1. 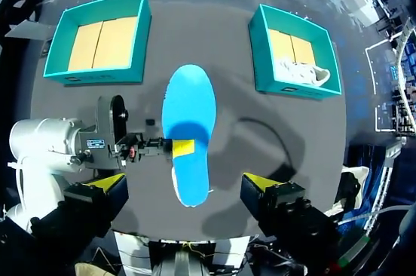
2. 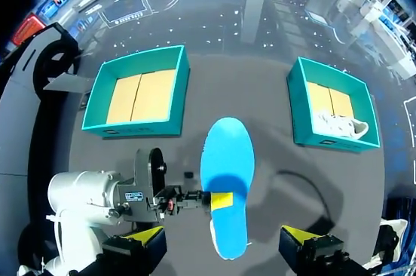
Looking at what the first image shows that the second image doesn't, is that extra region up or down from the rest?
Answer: down
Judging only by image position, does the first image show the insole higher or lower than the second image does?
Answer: higher
